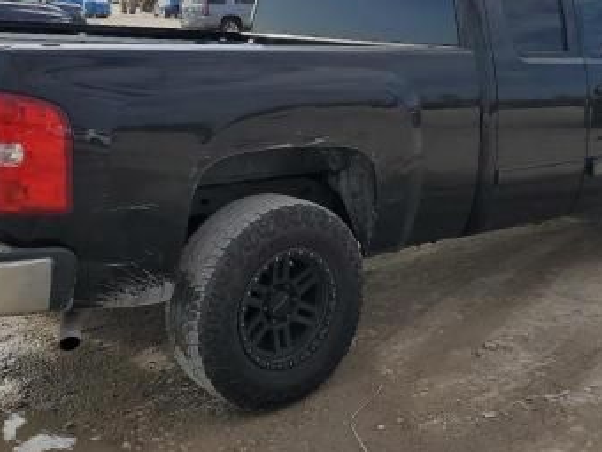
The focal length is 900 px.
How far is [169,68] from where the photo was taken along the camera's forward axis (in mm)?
3057

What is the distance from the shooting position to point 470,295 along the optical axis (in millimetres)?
4994

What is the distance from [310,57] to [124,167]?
0.90 meters

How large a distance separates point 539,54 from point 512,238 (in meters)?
1.97

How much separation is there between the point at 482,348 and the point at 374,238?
818mm

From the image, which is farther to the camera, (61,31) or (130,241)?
(61,31)

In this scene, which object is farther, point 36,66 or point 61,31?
point 61,31

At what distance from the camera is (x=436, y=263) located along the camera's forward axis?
5.55 m

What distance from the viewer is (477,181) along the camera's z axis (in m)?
4.18

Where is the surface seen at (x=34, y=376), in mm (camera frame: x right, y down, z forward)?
(-1150, 646, 3947)

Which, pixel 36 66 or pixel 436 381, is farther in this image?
pixel 436 381

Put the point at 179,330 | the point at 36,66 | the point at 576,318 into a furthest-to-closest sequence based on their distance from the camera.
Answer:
the point at 576,318, the point at 179,330, the point at 36,66

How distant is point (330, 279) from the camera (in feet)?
11.7

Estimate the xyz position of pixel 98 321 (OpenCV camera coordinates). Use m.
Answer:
(-1.01, 0.47, 4.53)

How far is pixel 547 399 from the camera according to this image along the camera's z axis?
148 inches

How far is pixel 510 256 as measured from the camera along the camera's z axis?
572cm

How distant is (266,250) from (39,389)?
124 cm

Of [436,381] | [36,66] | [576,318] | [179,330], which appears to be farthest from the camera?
[576,318]

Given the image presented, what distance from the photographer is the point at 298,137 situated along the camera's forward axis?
11.4 ft

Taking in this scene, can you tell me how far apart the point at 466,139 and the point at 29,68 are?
204 cm

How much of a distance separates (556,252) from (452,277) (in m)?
0.95

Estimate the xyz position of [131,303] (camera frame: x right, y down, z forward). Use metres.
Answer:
(-0.61, 0.28, 3.25)

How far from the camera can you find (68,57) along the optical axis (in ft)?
9.34
